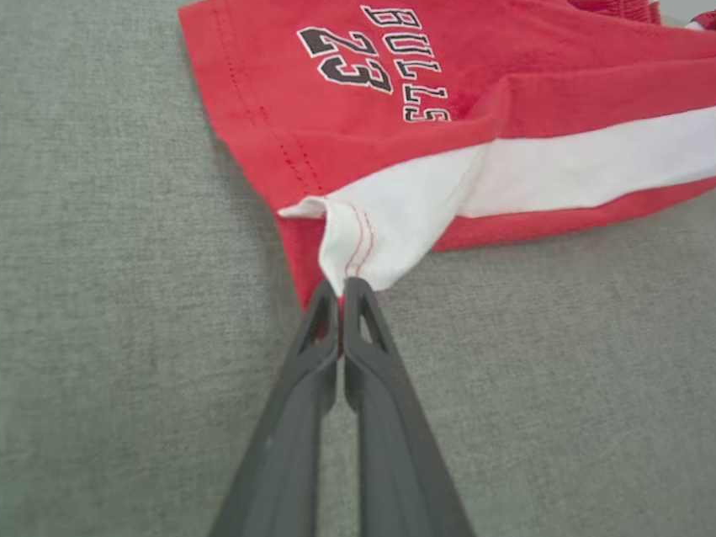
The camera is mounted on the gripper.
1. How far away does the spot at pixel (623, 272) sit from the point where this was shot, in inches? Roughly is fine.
About 7 in
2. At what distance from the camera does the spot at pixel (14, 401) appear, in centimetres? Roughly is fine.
About 9 cm
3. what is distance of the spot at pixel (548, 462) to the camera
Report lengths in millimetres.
About 130 mm
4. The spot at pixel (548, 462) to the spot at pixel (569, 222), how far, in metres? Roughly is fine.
About 0.08 m
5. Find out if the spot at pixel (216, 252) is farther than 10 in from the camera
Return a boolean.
False
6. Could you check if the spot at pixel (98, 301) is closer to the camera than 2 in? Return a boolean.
False
